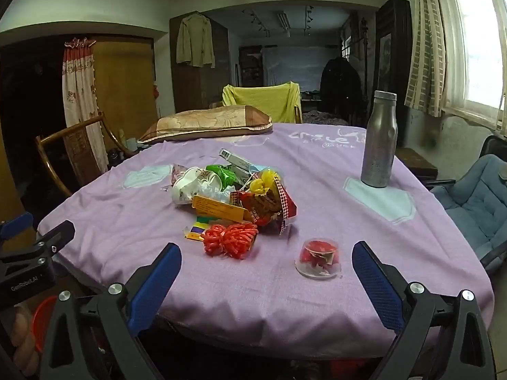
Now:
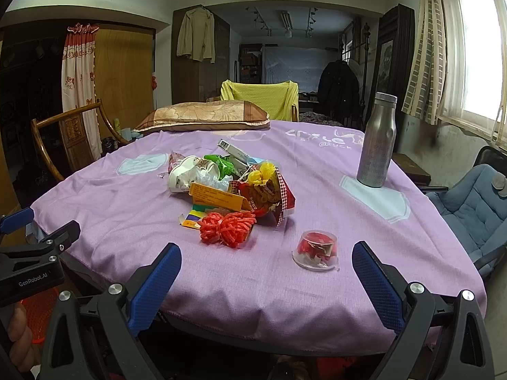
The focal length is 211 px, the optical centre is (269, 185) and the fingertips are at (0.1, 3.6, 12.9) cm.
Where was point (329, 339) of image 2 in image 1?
[333, 345]
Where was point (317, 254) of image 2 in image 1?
[318, 263]
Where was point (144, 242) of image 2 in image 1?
[150, 257]
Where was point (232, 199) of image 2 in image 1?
[234, 211]
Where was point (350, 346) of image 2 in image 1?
[354, 351]
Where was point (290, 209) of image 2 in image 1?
[292, 217]
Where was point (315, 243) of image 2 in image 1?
[317, 252]
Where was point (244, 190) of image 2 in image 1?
[245, 200]
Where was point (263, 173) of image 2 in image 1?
[265, 181]
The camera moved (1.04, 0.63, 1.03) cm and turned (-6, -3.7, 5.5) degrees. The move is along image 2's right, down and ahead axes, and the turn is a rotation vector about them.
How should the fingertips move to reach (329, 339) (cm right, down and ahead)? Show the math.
Same point in image 1: (333, 345)
Lens distortion: too large to triangulate
Depth by eye ≈ 15.8 cm
Right of the camera ≈ 5.8 cm
Down from the camera ≈ 14.8 cm
From the fingertips = (right, down, depth) - fingertips = (5.8, 14.8, 15.8) - (0.1, 3.6, 12.9) = (5.7, 11.2, 2.9) cm
Is that point where the fingertips would close? no
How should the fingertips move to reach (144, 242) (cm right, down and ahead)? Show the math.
Same point in image 1: (150, 257)
Lens distortion: too large to triangulate
Depth by eye ≈ 23.2 cm
Right of the camera ≈ -16.1 cm
Down from the camera ≈ 7.4 cm
From the fingertips = (right, down, depth) - fingertips = (-16.1, 7.4, 23.2) - (0.1, 3.6, 12.9) = (-16.2, 3.8, 10.3) cm
Is that point where the fingertips would close? no
